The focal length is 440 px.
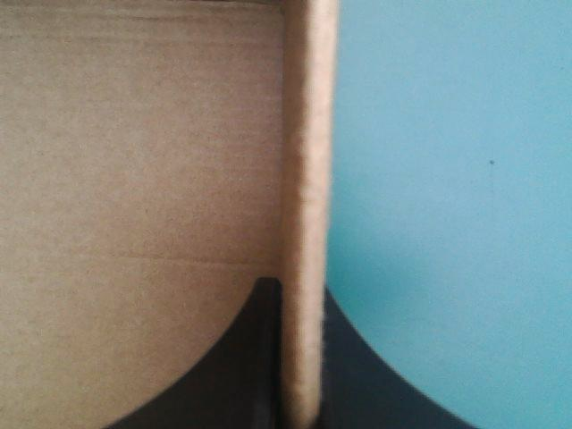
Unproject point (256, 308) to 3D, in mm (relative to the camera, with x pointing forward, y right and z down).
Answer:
(99, -6, 26)

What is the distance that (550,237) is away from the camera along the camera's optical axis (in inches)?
6.66

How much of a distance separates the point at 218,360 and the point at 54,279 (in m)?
0.089

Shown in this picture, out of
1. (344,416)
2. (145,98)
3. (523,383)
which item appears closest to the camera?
(344,416)

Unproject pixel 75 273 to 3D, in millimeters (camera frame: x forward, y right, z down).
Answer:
(143, -67, 26)

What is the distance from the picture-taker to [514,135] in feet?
0.551

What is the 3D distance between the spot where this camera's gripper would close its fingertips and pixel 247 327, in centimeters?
3.3

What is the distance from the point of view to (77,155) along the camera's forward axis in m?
0.140

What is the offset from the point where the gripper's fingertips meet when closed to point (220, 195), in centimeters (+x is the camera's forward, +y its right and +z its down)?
(1.6, -2.2, -3.2)

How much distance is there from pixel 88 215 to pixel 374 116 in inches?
4.22

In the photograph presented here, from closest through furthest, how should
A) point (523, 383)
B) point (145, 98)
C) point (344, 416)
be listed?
point (344, 416) → point (145, 98) → point (523, 383)

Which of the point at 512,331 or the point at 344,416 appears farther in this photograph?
the point at 512,331

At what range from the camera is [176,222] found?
13.9cm

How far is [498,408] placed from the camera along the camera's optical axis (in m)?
0.172

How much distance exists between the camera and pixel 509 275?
0.170m

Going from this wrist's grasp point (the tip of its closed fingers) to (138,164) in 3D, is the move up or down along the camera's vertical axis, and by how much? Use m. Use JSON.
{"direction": "up", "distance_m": 0.041}

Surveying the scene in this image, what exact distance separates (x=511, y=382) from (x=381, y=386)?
13.0cm

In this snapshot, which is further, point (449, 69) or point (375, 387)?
point (449, 69)

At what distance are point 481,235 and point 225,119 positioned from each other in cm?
10.7

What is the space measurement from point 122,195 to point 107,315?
0.130 feet

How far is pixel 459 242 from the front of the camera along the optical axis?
0.171 metres

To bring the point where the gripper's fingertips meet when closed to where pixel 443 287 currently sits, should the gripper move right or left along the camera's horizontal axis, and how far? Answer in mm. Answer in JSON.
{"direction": "right", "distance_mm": 60}

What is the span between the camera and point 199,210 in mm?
139

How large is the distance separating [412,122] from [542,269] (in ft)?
0.245

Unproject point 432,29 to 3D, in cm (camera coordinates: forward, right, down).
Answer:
(16.7, 5.5, -6.2)

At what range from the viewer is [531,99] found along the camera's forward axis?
16.7cm

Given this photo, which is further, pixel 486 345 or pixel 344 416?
pixel 486 345
